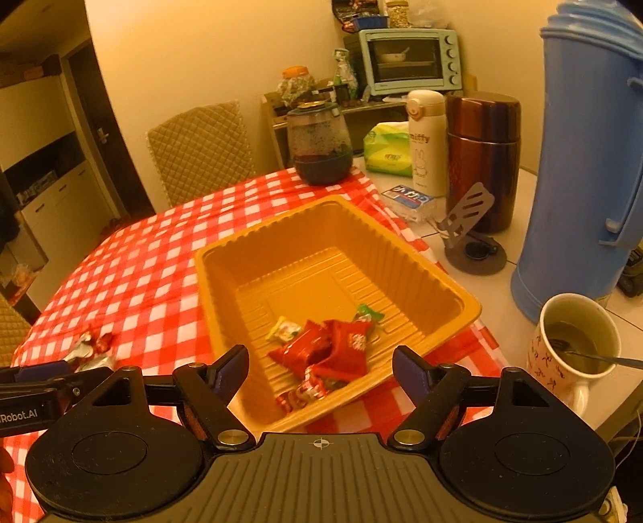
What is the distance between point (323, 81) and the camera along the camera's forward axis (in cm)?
117.7

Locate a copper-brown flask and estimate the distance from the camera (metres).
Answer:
[482, 161], 0.329 metres

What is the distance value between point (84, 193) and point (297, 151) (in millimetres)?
2834

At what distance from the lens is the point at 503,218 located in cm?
37.2

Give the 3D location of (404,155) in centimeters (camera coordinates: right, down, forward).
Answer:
(16.6, -24.3, 54.7)

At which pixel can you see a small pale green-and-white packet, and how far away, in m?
(285,330), 0.311 m

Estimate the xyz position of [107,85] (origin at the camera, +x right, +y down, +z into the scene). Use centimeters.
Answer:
(-104.5, -94.7, 96.3)

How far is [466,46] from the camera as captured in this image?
2.865ft

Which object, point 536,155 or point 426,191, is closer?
point 426,191

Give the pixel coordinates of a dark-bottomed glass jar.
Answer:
(320, 145)

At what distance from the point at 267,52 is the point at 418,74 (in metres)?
0.676

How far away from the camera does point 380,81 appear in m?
1.001

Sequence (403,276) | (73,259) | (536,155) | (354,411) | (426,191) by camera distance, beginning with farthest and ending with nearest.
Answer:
(73,259), (536,155), (426,191), (403,276), (354,411)

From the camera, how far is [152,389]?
78 millimetres

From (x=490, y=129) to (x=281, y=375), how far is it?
1.239ft

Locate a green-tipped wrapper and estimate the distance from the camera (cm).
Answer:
(367, 313), 30.2 cm

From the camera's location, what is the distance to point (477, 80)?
3.084 ft

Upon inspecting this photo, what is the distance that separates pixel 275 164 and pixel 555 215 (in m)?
1.378

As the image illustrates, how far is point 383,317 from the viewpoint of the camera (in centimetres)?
30.1

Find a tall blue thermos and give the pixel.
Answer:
(582, 161)

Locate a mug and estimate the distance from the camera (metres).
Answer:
[574, 346], 0.194 metres

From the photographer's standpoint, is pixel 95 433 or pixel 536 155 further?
pixel 536 155

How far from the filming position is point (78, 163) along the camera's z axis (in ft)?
6.935
